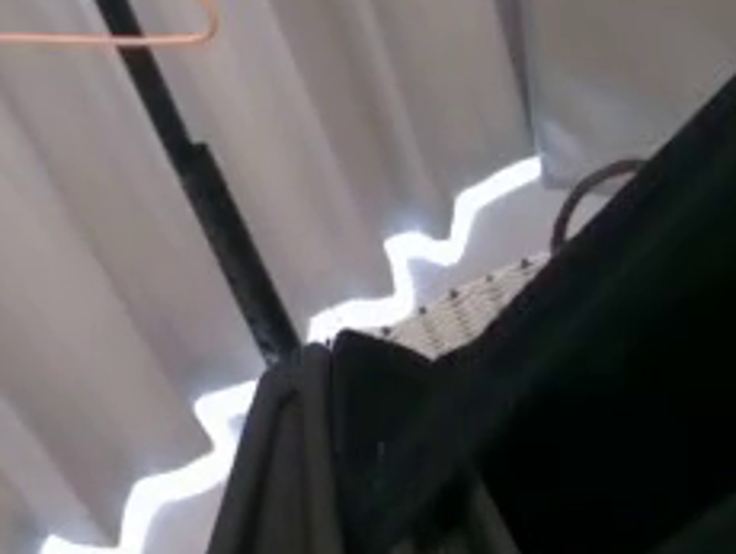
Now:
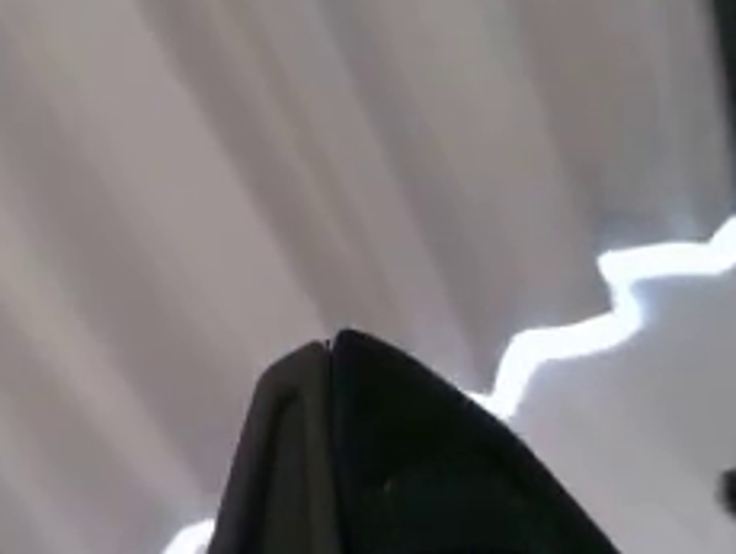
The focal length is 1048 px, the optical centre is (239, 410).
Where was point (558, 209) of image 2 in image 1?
[144, 370]
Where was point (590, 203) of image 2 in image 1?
[171, 358]
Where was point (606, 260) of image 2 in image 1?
[200, 405]
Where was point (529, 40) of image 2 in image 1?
[89, 228]
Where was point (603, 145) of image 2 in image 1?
[175, 308]
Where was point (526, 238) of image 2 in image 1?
[124, 400]
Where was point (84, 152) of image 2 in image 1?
out of view
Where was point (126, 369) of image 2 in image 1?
out of view
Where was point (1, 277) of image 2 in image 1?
out of view
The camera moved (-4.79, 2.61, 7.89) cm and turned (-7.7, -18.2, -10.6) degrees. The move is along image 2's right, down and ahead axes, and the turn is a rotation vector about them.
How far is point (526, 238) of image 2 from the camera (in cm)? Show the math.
Match in image 1: (124, 400)
Lens distortion: small
Corrected for the turn = (124, 400) rotated by (7.7, 18.2, 10.6) degrees = (477, 266)
Parallax in x = 477 - 526 = -49 px
Pixels from centre = 477 - 239 = 238 px
Depth = (focal length × move right - pixels from centre × move ahead) / parallax = (1048 × (-4.79) - 238 × 7.89) / (-49) = (-5019.92 - 1877.82) / (-49) = -6897.74 / (-49) = 140.8 cm
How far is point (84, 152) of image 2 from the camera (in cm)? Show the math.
Match in image 1: out of view, so can't triangulate
Depth by eye ≈ 115.4 cm
